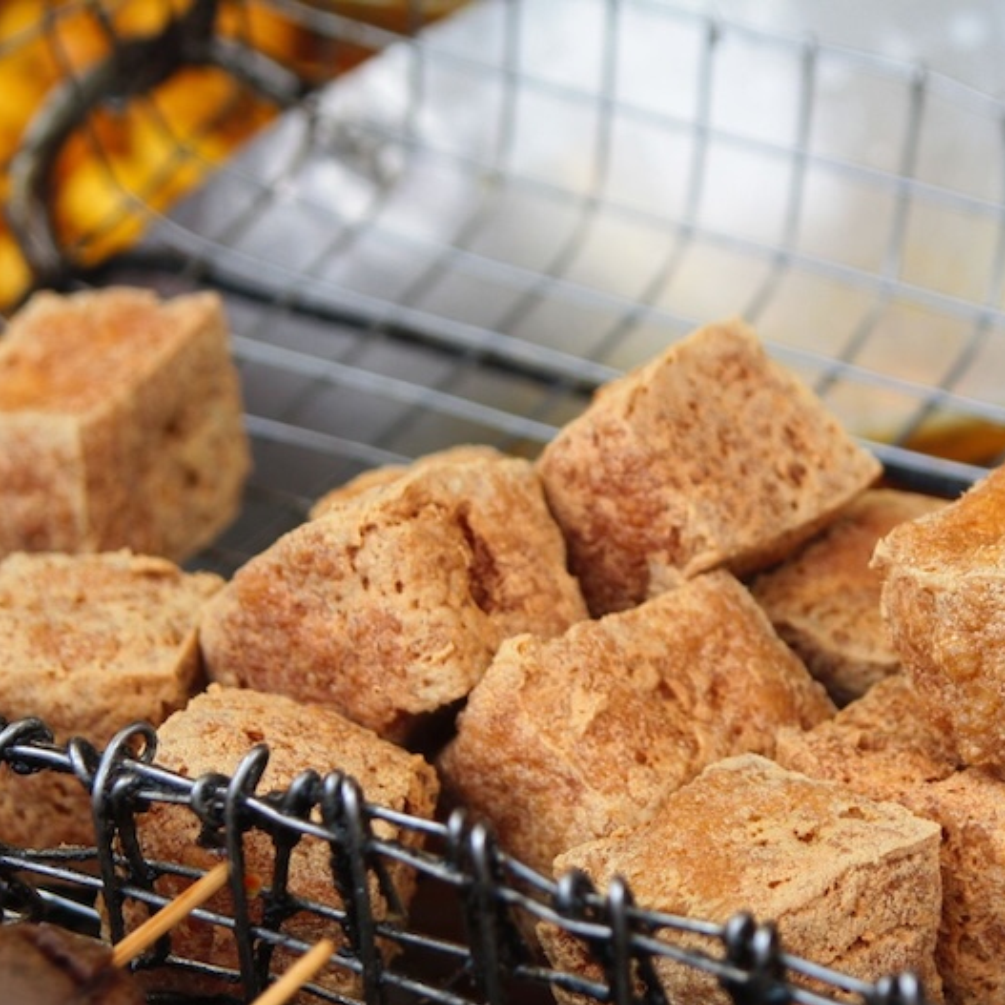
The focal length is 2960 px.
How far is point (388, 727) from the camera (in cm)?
34.3
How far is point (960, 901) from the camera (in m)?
0.32
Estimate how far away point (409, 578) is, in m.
0.34
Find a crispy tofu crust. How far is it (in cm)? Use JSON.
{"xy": [784, 881], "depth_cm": 30.1}
